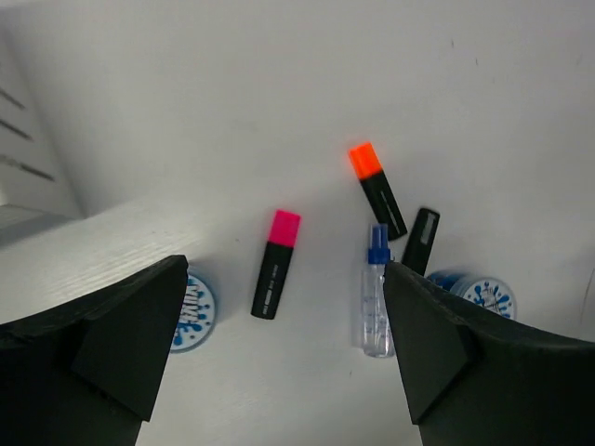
Operator: What distance along the pointing axis separates the jaws from the blue cap at column 378, row 253 in centimeters? Reply in plain English.
Robot: 12.8 cm ahead.
Operator: Which is more near to the fingers, the white box at column 33, row 186 or the orange cap at column 364, row 160? Reply in plain English.
Robot: The white box — that one's closer.
Operator: Where is the blue cap at column 378, row 253 left-right relative to the gripper fingers, and how far in centimeters? Reply in plain English.
Robot: 8.5 cm to the right or so.
